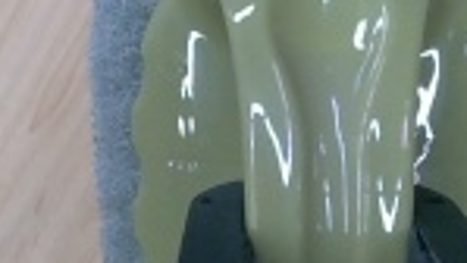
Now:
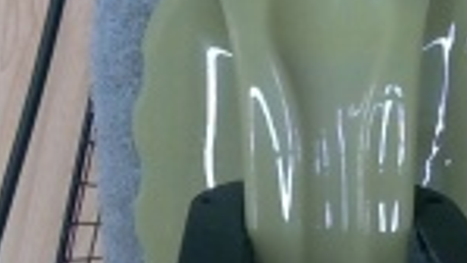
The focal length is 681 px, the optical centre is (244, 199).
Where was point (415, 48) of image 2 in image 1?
moved
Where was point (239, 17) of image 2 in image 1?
moved
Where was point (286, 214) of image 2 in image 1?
moved
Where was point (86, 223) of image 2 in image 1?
out of view
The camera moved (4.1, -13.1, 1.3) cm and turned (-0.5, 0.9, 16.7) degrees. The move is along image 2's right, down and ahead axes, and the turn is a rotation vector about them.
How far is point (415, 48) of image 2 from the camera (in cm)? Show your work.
In image 1: it moved, so can't triangulate
Estimated depth ≈ 8.6 cm
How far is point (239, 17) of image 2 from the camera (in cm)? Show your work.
In image 1: it moved, so can't triangulate
Estimated depth ≈ 8.8 cm
